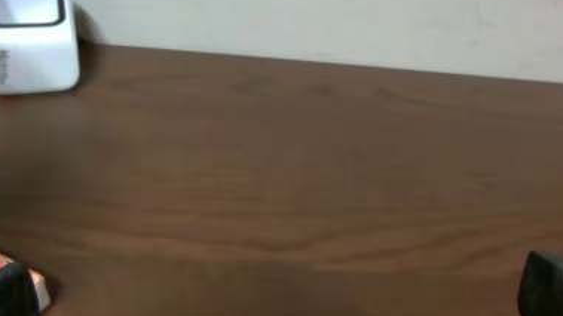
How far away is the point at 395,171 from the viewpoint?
16.73 inches

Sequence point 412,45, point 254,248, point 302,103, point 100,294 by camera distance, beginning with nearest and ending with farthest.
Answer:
point 100,294 < point 254,248 < point 302,103 < point 412,45

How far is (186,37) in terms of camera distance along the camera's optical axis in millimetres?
580

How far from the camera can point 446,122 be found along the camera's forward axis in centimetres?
50.8

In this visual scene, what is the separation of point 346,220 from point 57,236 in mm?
203

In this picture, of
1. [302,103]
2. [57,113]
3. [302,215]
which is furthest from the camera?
[302,103]

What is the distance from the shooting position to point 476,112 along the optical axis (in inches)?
21.24

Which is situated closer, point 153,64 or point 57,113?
point 57,113

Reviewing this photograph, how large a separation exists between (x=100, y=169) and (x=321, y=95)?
0.828 ft

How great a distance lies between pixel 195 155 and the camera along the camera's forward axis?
414 mm

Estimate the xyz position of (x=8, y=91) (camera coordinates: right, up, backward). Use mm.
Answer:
(-263, 64, -451)

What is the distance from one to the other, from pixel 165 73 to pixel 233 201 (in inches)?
9.04

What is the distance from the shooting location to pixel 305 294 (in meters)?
0.303

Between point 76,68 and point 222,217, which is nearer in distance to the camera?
point 222,217

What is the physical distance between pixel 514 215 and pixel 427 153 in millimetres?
94

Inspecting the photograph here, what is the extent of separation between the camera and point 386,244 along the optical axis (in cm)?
34.9

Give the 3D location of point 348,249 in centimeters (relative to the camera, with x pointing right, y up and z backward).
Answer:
(4.6, -6.3, -33.9)

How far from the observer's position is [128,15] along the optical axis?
1.843 feet

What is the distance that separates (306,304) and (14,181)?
236 millimetres

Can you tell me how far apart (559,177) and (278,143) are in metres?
0.257

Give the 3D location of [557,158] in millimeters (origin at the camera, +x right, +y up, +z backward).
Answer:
(269, 1, -476)

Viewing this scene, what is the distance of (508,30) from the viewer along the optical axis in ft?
1.922

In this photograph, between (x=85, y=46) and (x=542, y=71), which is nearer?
(x=85, y=46)
